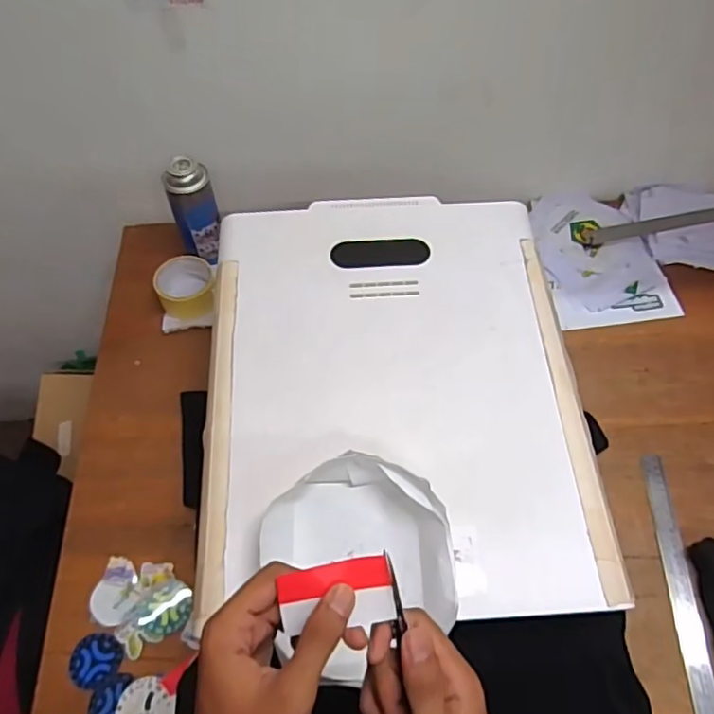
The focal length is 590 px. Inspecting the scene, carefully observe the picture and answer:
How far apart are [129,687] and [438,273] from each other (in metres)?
0.579

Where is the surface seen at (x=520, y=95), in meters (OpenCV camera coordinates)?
(0.303, -0.485, 1.091)

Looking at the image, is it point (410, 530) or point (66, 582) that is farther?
point (66, 582)

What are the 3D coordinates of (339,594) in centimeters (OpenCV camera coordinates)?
(-1.0, 14.0, 34.8)

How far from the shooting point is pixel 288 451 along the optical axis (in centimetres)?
60.5

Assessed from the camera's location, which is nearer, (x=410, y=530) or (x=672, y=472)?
(x=410, y=530)

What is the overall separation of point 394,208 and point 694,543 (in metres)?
0.555

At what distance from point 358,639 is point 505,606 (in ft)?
0.735

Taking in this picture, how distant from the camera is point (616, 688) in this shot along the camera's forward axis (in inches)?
23.61

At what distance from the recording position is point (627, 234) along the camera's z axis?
3.131 feet

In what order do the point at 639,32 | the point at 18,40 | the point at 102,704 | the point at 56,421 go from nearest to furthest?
the point at 102,704 < the point at 639,32 < the point at 56,421 < the point at 18,40

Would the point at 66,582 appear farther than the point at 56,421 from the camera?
No

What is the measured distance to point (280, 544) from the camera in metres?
0.558

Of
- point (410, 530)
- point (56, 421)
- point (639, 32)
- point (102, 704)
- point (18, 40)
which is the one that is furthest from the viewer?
point (18, 40)

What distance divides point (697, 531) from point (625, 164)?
710 millimetres

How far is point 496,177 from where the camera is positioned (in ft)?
3.890

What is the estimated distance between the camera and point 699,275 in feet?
3.076

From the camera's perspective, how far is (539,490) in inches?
22.87

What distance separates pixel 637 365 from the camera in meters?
0.845

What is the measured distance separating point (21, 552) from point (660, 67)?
4.206 ft

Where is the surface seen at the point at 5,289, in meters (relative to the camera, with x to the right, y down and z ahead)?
(-1.051, -0.202, 1.758)

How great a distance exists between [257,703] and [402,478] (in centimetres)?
25.8

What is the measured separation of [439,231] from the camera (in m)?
0.747
